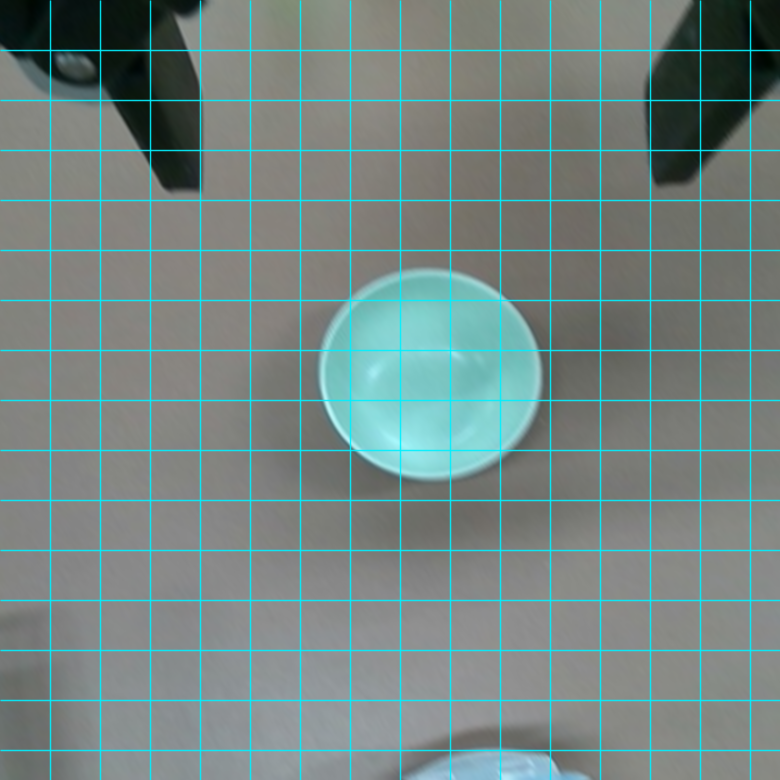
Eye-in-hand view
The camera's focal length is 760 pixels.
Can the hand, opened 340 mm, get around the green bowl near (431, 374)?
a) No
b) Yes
b
